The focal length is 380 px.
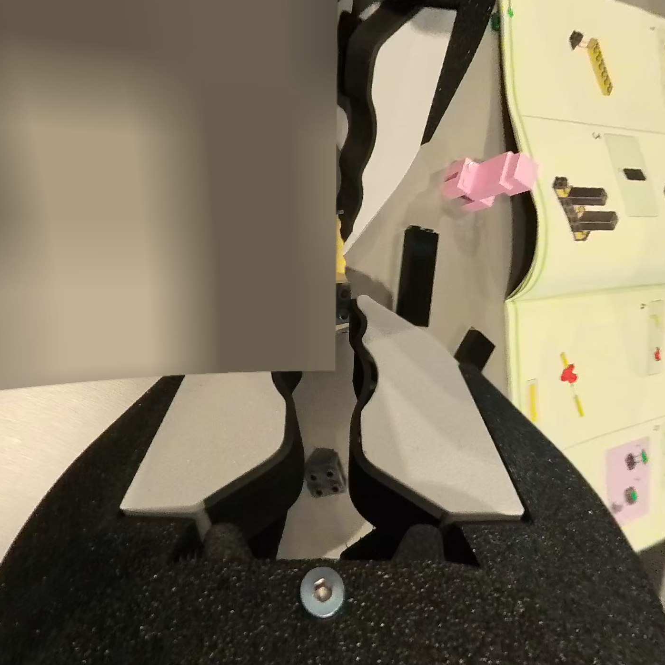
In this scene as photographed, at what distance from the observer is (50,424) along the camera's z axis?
0.462 ft

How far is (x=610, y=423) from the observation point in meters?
0.272

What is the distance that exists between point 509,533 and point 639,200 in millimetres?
261

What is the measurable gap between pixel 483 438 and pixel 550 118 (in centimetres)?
22.3

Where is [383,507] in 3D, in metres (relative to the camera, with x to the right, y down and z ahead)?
(0.009, 0.032, 0.071)

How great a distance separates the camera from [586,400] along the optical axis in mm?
261

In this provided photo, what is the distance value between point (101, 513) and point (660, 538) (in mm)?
404

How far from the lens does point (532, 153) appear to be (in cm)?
20.8

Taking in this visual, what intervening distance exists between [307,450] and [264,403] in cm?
11.0

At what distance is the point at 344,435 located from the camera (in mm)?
192

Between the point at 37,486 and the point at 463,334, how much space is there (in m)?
0.206

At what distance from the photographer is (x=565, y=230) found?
0.209 metres

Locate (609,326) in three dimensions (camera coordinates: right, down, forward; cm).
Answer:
(18.7, -0.4, 26.3)

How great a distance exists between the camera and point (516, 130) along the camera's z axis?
20.7 cm

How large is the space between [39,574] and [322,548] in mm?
159

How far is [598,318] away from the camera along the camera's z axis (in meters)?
0.258

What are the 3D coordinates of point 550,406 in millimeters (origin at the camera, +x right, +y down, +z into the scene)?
(139, 48, 247)

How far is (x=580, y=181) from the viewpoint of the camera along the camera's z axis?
8.59 inches
